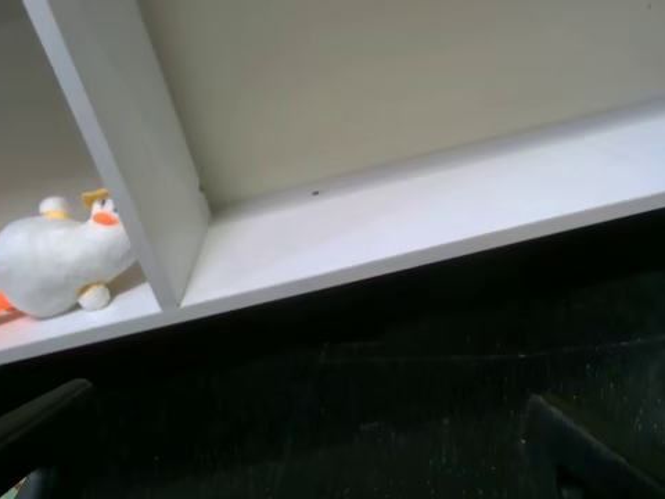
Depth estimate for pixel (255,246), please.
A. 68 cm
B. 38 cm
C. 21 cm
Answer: B. 38 cm
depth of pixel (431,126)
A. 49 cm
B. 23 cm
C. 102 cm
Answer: A. 49 cm
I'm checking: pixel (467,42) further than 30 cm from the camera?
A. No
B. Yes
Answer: B. Yes
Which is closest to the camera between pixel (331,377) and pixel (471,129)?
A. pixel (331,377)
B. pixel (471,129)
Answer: A. pixel (331,377)
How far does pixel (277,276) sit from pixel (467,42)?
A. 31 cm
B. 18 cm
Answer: A. 31 cm
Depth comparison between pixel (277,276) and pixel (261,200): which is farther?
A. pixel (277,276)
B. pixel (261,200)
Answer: B. pixel (261,200)
